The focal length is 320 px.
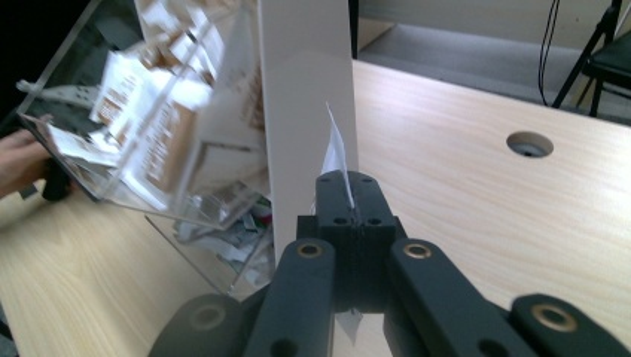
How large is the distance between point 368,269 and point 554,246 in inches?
12.09

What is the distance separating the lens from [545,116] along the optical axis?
42.0 centimetres

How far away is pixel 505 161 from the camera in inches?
14.97

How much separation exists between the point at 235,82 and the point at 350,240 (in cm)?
12.2

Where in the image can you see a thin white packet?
[335, 149]

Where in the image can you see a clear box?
(157, 140)

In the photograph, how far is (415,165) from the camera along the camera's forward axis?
0.40 metres

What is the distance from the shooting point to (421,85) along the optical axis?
1.681 feet

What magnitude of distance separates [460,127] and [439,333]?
432mm

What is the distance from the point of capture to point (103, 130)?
0.21 meters

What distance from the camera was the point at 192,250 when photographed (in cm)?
36.3

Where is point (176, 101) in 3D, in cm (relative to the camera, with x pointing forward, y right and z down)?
(16.2, -7.0, -3.8)

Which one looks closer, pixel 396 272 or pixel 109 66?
pixel 396 272

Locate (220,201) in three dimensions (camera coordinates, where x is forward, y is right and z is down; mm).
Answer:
(199, -58, 14)

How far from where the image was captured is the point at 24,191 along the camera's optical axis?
0.48m

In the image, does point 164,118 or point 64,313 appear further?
point 64,313

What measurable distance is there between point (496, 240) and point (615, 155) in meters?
0.19

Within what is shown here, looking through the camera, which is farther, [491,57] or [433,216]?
[491,57]

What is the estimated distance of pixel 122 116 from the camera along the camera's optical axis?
0.648 feet
